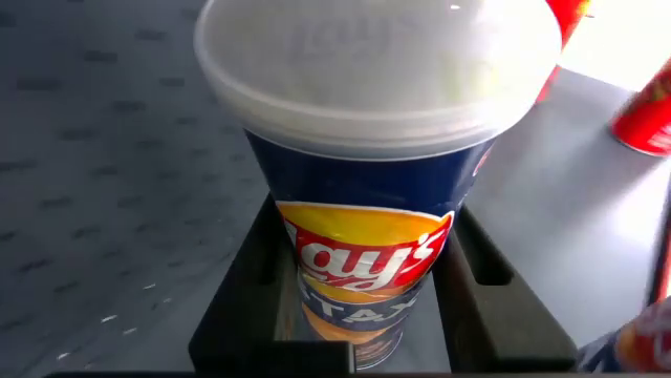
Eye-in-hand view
Operator: Tell me: the spot at pixel (116, 114) or the spot at pixel (565, 271), which is nearer the camera?
Robot: The spot at pixel (116, 114).
Operator: Depth reading at the spot at pixel (575, 330)?
Robot: Around 9.8 inches.
Operator: Which is farther from the spot the photo was taken from, the spot at pixel (23, 98) or the spot at pixel (166, 182)?
Robot: The spot at pixel (166, 182).
Operator: How much distance lies between the spot at pixel (575, 330) and the spot at pixel (137, 288), point to point?
Robot: Around 12.6 inches.
Operator: I'd like the distance from the camera to the spot at pixel (137, 288).
Robot: Around 9.6 inches.
